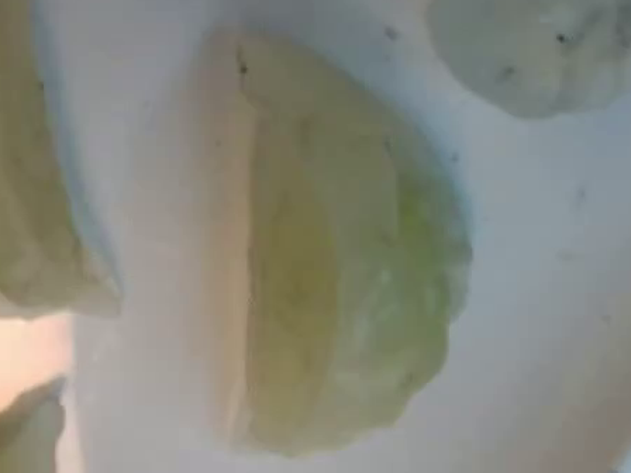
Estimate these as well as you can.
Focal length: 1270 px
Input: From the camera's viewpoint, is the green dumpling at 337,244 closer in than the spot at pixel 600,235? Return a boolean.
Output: True
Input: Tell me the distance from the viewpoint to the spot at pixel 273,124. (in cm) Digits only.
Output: 15.8
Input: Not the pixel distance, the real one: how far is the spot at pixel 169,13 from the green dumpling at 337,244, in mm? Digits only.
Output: 35
